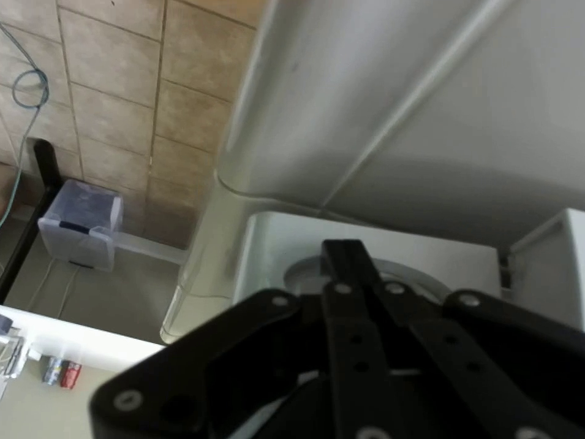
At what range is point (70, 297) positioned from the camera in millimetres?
2334

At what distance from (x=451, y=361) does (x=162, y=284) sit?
101.91 inches

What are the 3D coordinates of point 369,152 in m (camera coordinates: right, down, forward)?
(0.028, -0.025, 0.169)

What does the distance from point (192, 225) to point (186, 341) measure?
90.08 inches

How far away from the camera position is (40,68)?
4.880 ft

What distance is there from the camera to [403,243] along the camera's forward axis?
7.12 inches

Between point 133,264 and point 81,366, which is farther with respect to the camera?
point 133,264

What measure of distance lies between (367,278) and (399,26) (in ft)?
0.234

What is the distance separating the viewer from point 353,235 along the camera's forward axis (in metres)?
0.181

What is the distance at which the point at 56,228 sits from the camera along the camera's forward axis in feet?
6.560

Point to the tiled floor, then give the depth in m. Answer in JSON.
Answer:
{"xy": [109, 72], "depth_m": 1.455}

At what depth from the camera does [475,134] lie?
0.513 feet

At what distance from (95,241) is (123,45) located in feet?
3.392

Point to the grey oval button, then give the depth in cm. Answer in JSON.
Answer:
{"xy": [304, 276], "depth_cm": 16.8}

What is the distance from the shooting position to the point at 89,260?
2.280 meters

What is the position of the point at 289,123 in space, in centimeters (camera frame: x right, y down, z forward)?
(-0.1, -3.4, 15.8)

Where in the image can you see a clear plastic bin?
(82,229)

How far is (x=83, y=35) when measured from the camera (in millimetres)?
1342

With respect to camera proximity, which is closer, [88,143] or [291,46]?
[291,46]

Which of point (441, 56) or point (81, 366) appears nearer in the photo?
point (441, 56)
